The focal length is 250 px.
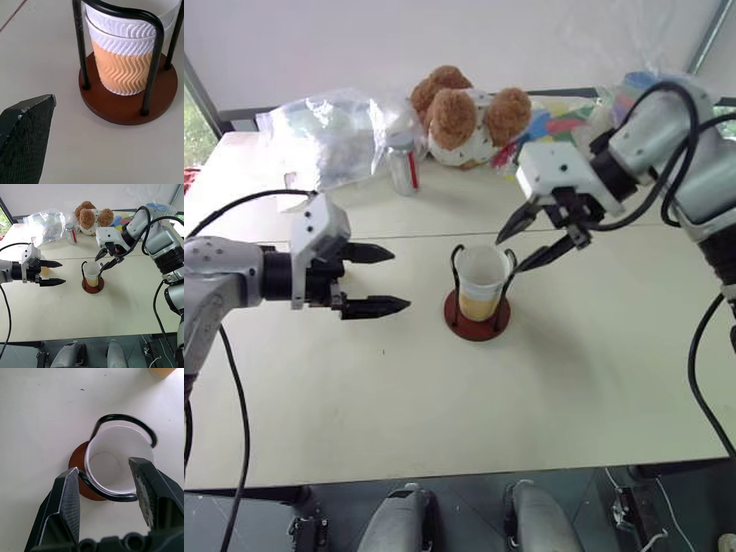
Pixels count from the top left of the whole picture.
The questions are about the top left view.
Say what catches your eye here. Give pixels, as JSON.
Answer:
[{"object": "wire cup holder", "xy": [153, 62]}]

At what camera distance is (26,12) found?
1.065ft

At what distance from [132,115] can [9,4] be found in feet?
0.74

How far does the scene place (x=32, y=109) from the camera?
8.0 cm

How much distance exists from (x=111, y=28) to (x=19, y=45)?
0.521 ft

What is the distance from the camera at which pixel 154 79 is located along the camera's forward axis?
19.0 centimetres

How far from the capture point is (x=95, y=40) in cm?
19.0

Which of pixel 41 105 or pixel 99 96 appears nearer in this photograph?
pixel 41 105

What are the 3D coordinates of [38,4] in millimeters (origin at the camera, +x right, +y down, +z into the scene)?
(-69, -115, 332)

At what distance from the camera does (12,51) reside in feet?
0.94

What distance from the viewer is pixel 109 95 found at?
0.778 ft

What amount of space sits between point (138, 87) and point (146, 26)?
0.254 ft

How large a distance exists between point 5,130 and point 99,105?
0.17 m

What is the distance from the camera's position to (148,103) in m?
0.21

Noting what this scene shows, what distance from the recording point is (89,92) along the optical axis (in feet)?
0.79

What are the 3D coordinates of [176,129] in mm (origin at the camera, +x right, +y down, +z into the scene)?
(77, 35, 224)

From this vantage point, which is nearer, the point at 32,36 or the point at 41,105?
the point at 41,105

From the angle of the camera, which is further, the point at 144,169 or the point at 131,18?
the point at 144,169
